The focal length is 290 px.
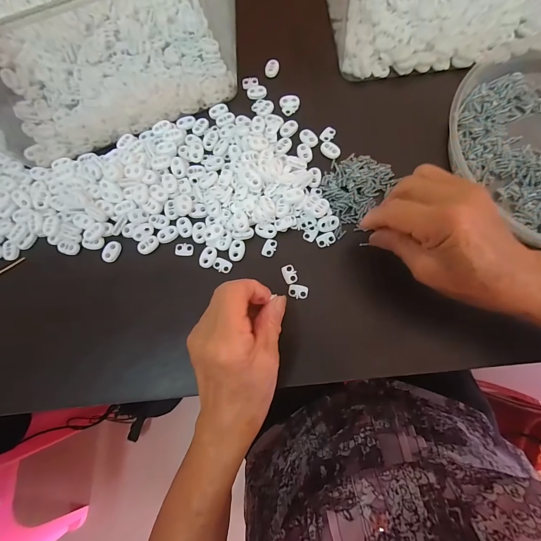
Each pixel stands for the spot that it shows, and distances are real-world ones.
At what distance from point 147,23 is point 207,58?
0.093m

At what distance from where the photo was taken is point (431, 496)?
0.714 ft

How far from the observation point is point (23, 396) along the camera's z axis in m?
0.348

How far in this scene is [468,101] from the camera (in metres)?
0.314

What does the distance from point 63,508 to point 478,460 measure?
1177mm

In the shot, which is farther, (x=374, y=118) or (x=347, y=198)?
(x=374, y=118)

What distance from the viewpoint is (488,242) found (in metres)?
0.187

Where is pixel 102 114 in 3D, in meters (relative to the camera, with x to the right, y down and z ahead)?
(-0.183, -0.170, 0.319)

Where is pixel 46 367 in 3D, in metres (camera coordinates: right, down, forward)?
(-0.283, 0.123, 0.369)

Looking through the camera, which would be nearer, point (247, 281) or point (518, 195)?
point (247, 281)

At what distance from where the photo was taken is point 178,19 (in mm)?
367

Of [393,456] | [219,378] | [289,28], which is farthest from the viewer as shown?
[289,28]

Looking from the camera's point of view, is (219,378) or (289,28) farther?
(289,28)

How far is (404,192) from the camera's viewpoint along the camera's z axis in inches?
8.78

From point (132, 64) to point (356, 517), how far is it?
512mm

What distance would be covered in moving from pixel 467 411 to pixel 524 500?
0.803 ft

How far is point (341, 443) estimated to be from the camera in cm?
29.7

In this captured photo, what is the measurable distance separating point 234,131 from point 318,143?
0.096 metres

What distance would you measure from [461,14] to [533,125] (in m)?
0.156

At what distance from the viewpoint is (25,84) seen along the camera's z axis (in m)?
0.357

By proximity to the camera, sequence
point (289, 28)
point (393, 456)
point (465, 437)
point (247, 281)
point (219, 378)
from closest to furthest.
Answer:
point (219, 378), point (247, 281), point (393, 456), point (465, 437), point (289, 28)

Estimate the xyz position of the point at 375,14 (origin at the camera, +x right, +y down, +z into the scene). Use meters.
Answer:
(0.129, -0.316, 0.360)

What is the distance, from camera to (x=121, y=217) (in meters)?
0.307
